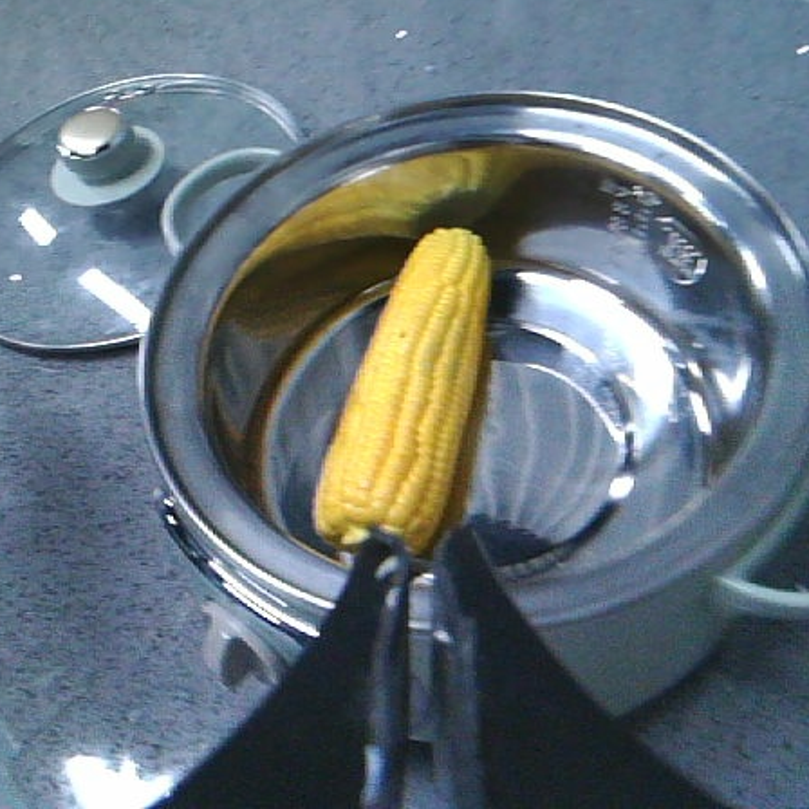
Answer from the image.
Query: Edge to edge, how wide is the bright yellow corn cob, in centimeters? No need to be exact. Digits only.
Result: 5
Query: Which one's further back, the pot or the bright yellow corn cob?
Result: pot
